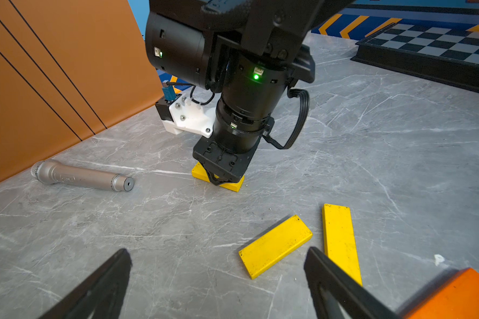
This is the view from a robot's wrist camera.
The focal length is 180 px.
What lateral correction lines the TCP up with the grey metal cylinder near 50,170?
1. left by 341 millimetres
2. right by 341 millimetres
1

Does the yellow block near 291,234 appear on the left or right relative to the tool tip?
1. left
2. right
2

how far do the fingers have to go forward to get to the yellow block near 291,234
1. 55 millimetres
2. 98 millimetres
2

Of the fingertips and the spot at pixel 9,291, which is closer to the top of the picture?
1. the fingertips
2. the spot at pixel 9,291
1

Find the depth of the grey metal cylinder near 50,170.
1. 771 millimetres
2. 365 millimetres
2

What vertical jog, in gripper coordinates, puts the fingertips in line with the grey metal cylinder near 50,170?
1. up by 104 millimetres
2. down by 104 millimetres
2

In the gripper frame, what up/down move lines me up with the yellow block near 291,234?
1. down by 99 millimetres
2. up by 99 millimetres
1

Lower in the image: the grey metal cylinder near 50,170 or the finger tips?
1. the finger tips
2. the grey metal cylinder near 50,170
1

